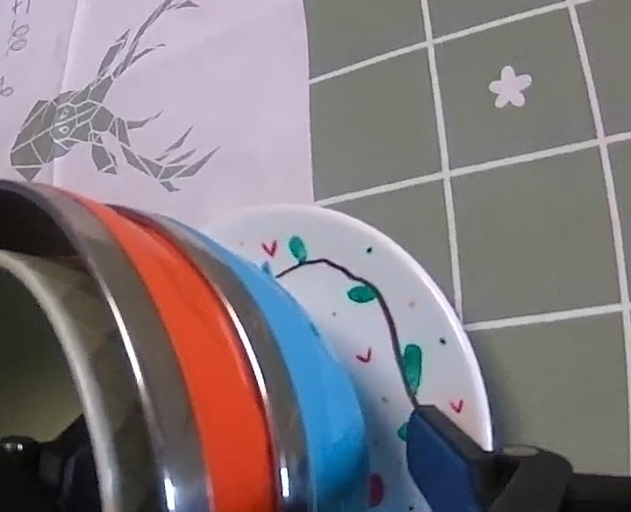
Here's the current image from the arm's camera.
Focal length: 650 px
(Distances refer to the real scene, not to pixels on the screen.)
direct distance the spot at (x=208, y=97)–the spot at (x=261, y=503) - 20.5 centimetres
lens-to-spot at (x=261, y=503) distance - 9.3 centimetres
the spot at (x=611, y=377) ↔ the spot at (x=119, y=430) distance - 13.5 centimetres
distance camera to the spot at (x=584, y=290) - 17.3 centimetres
